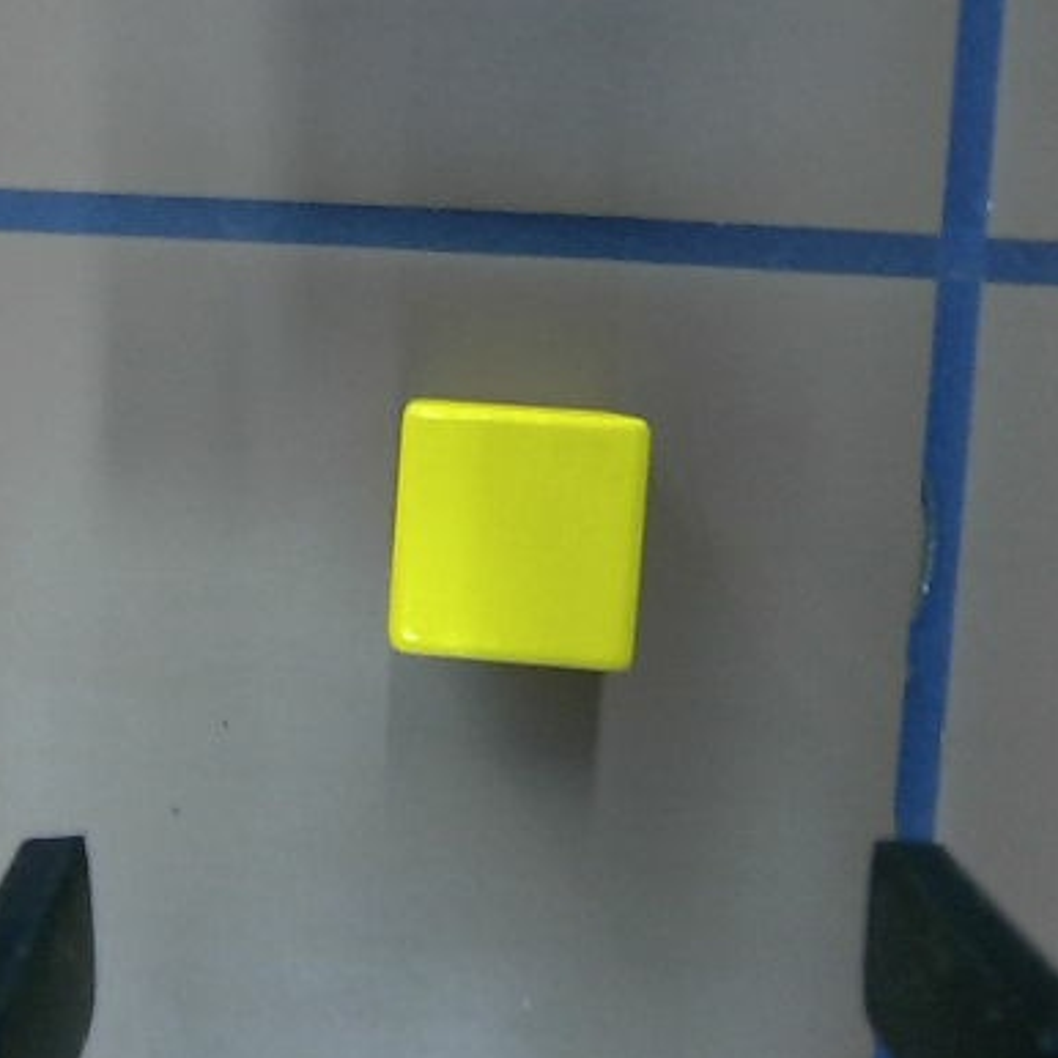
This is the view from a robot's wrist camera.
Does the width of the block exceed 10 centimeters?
no

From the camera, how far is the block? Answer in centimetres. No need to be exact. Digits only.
25

